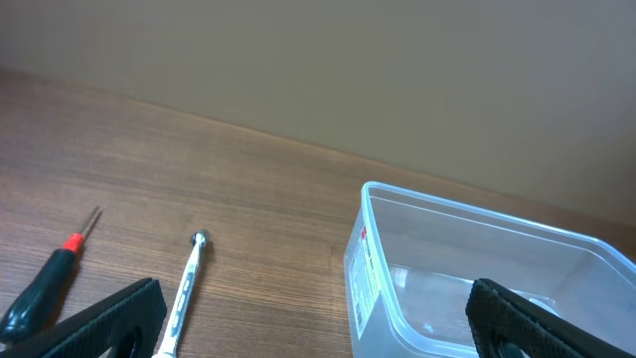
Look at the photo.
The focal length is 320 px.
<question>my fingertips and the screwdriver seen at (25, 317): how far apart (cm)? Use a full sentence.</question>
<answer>The distance from the fingertips to the screwdriver seen at (25, 317) is 23.3 cm.</answer>
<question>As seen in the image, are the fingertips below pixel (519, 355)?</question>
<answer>No.</answer>
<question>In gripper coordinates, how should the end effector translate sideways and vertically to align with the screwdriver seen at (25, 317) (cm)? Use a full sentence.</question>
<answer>To line the gripper up with the screwdriver seen at (25, 317) in its own frame, it should move 19.3 cm to the left and 10.2 cm down.</answer>
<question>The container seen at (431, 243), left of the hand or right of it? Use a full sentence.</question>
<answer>Aligning the TCP with the container seen at (431, 243) requires a shift to the right.</answer>
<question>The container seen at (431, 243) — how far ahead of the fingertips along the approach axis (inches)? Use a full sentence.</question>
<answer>Along where the gripper points, the separation between its tips and the container seen at (431, 243) is 9.2 in.</answer>
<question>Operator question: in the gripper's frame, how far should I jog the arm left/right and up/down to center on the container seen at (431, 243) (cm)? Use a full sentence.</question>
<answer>Aligning the claw with the container seen at (431, 243) in the gripper's frame takes 13.0 cm to the right and 15.8 cm down.</answer>
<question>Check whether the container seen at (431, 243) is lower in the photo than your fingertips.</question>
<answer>No.</answer>
